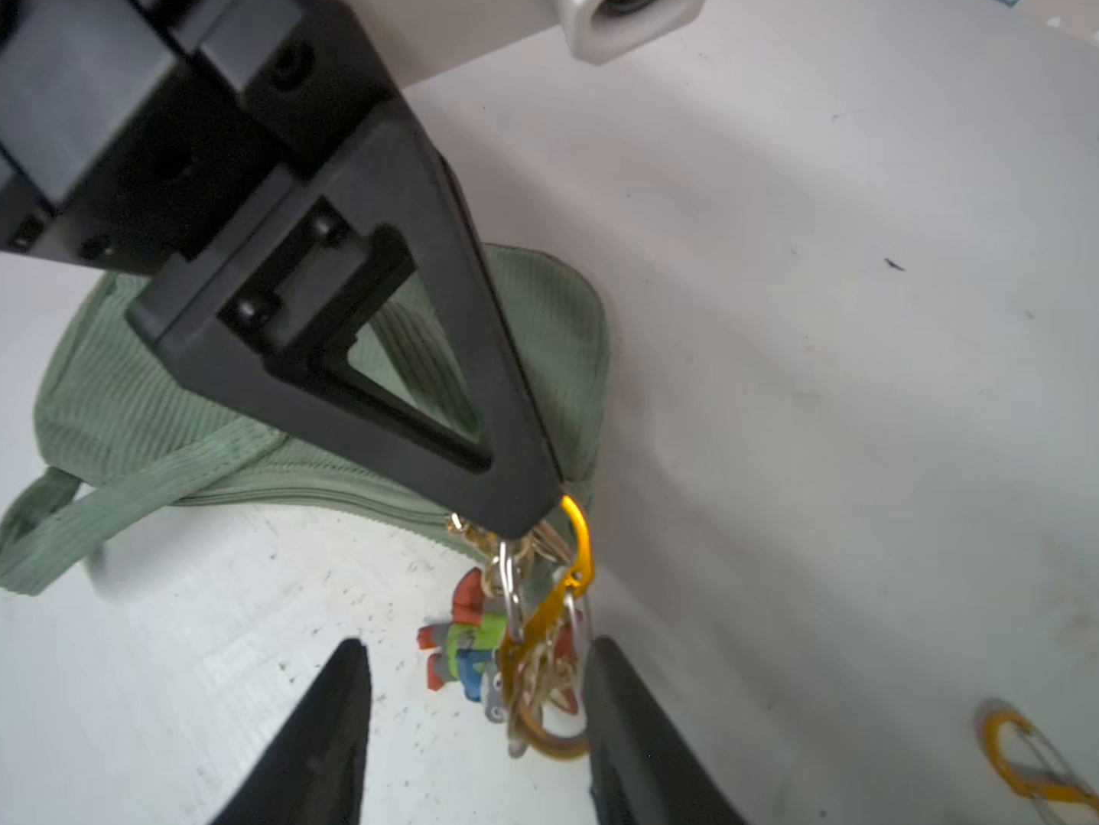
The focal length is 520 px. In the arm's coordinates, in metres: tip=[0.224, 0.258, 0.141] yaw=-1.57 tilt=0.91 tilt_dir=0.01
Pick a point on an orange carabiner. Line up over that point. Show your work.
Orange carabiner: pixel (572, 577)
Going straight down, the gripper lands at: (479, 649)
Offset right in the picture ≈ 0.021 m
Offset up in the picture ≈ 0.015 m
Picture right, in the arm's axes = (cos(yaw), sin(yaw)) = (cos(-1.57), sin(-1.57)) = (0.001, -1.000)
Picture up, in the arm's axes = (-sin(yaw), cos(yaw)) = (1.000, 0.001)
Move = offset right × picture right + offset up × picture up = 0.021 × (0.001, -1.000) + 0.015 × (1.000, 0.001) = (0.015, -0.021) m
New position = tip + move = (0.224, 0.258) + (0.015, -0.021) = (0.239, 0.237) m
Distance to move = √(0.015² + (-0.021)²) = 0.026 m
Lined up before the move (within 0.02 m)? 0.026 ≥ 0.02, so no
